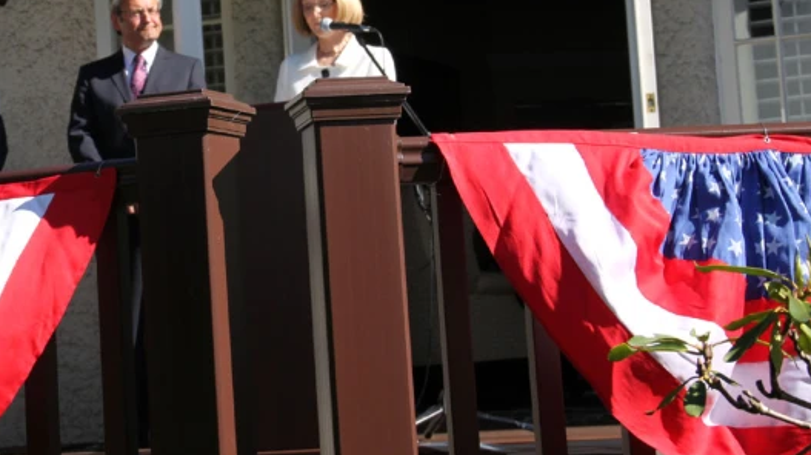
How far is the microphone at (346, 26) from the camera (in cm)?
455.5
